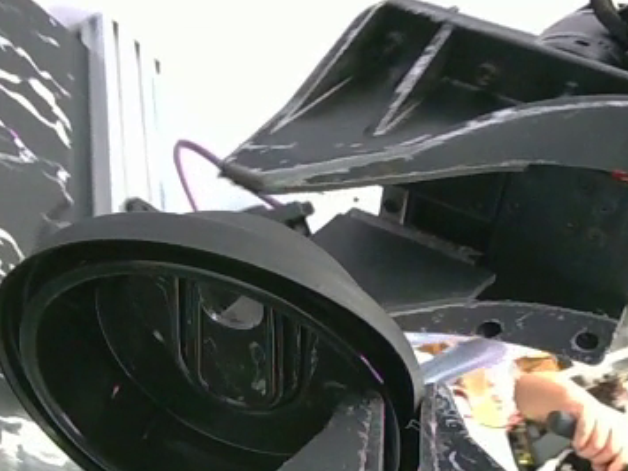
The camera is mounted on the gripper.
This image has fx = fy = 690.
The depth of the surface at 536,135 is 17.4 cm.
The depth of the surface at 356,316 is 11.5 cm.
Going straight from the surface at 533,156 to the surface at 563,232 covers 4.3 cm.
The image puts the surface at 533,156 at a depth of 17.7 cm.
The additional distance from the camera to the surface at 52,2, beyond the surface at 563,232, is 48.1 cm.
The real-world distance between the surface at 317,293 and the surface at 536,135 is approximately 9.0 cm.
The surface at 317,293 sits 11.4 cm from the camera.
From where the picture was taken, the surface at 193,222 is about 12.2 cm away.
